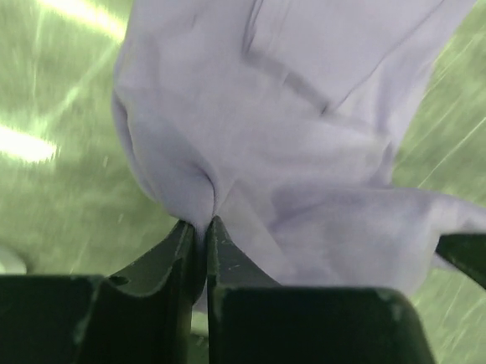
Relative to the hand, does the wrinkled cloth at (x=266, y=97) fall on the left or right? right
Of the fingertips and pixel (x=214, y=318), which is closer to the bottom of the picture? pixel (x=214, y=318)
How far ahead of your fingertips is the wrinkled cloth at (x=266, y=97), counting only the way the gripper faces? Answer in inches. 4.9
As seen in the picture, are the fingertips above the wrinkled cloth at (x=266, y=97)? no
